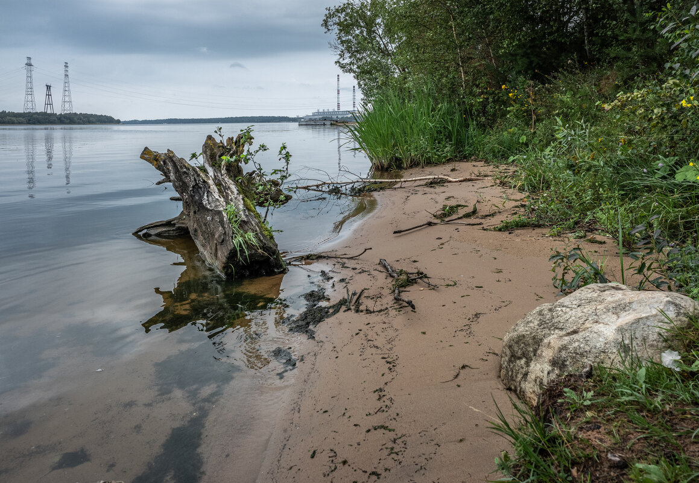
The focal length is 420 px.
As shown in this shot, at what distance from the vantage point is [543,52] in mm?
11273

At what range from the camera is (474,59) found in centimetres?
1258

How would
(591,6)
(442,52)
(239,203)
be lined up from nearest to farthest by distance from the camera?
1. (239,203)
2. (591,6)
3. (442,52)

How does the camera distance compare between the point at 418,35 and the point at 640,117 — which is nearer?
the point at 640,117

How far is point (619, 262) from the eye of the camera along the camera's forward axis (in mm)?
3414

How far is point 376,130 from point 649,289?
887cm

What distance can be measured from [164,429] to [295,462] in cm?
87

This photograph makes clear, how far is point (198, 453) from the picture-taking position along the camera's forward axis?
221 centimetres

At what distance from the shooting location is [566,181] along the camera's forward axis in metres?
5.16

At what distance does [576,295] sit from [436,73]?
427 inches

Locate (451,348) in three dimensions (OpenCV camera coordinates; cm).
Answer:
(65, 68, 264)

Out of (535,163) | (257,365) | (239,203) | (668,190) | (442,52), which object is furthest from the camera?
(442,52)

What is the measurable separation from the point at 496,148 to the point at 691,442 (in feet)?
30.0

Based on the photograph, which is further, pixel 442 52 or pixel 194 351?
pixel 442 52

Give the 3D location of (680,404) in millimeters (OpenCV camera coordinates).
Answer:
(1154, 569, 1451)

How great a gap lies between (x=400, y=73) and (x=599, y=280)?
12793 millimetres

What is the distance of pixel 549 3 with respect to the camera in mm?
10375

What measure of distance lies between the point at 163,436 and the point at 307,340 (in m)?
1.19

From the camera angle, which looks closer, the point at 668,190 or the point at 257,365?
the point at 257,365

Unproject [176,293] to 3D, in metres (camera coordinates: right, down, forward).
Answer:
(-1.86, 0.56, 4.46)

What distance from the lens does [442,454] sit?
72.5 inches

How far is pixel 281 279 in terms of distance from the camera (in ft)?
15.4

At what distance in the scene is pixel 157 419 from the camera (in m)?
2.49
